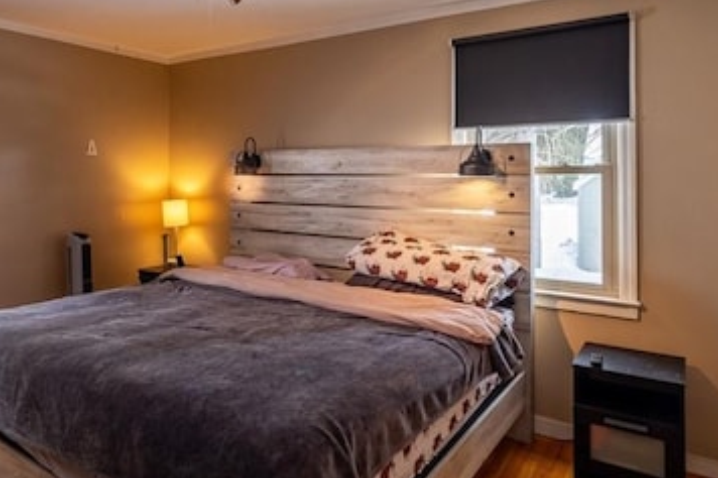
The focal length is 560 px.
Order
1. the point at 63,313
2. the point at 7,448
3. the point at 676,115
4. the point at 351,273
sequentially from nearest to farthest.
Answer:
the point at 7,448
the point at 63,313
the point at 676,115
the point at 351,273

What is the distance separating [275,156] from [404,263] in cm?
141

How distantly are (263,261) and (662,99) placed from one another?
2.40 metres

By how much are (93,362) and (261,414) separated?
71 centimetres

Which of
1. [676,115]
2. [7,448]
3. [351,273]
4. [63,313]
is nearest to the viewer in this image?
[7,448]

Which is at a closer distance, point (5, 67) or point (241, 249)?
point (5, 67)

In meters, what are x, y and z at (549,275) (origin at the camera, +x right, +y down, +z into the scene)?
(1.03, 0.18, 3.45)

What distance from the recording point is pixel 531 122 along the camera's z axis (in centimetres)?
332

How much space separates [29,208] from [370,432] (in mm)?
3068

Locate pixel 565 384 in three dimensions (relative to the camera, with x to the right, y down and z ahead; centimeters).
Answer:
(108, 77, 341)

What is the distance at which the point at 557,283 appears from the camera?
11.2 feet

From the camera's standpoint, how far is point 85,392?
175 cm

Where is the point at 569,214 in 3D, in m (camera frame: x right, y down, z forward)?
(1.14, -0.16, 3.40)

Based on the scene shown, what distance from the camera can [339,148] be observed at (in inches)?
151

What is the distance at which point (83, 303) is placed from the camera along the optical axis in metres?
2.65

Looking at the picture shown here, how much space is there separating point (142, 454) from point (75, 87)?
3.18 meters

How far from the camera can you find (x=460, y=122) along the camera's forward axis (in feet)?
11.5

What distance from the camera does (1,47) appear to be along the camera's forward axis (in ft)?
10.7

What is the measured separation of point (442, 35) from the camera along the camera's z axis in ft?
11.5

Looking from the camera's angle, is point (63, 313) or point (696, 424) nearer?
point (63, 313)

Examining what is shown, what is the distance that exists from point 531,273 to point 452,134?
930 mm

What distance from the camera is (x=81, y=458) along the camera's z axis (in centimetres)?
170
